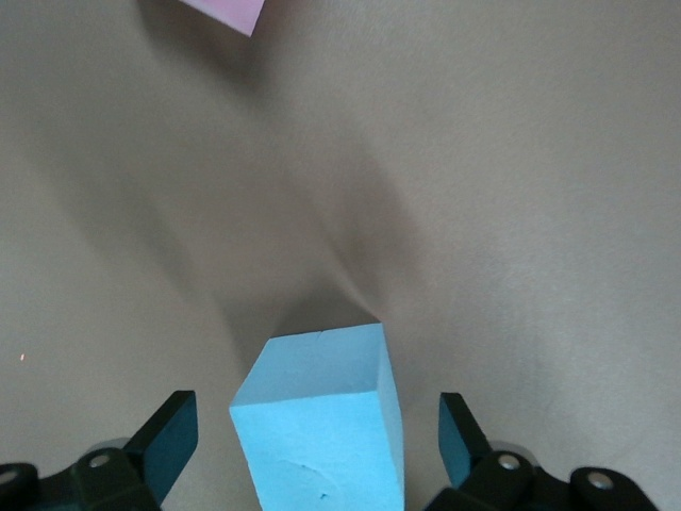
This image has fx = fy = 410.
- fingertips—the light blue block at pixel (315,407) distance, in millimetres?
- 9 millimetres
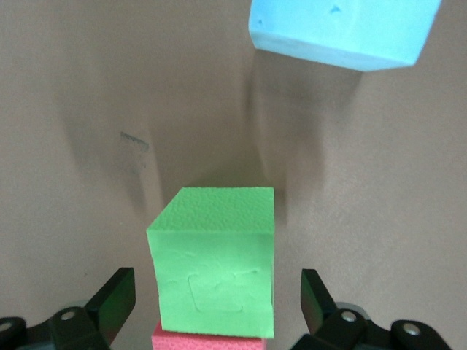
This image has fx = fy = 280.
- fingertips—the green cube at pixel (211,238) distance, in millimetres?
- 50 millimetres
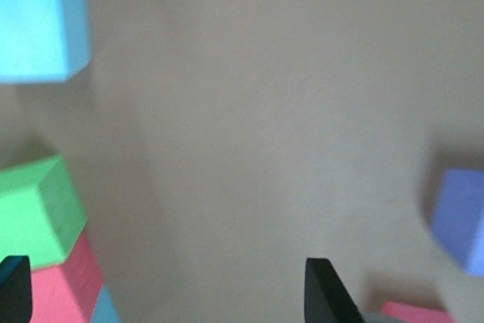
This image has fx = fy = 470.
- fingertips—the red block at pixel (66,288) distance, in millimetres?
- 212 millimetres
